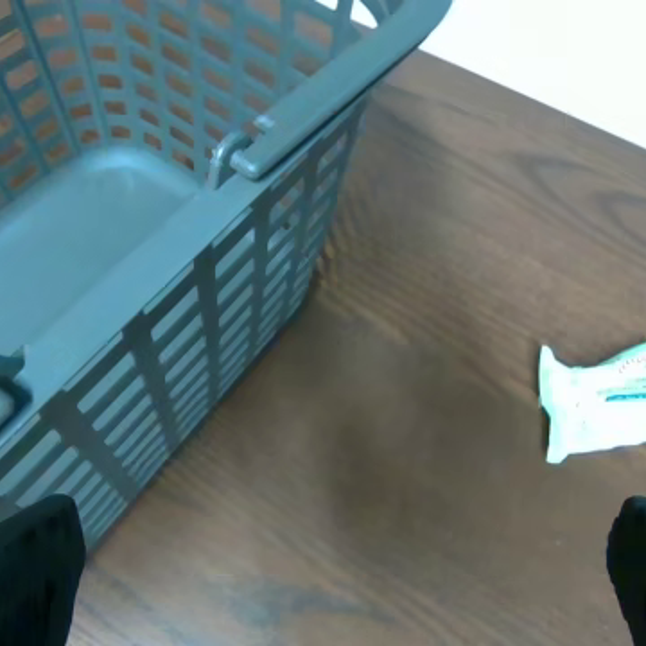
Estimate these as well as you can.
the packet at (614,404) distance from fingertips = 39.4 centimeters
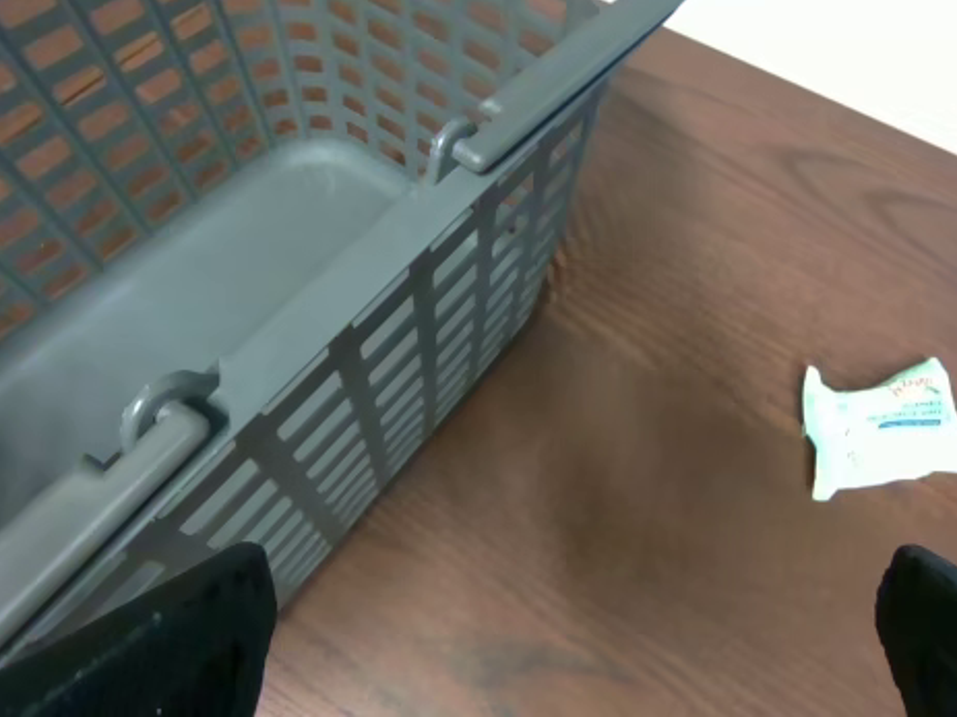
the packet at (889,437) distance from fingertips = 39.6 centimeters
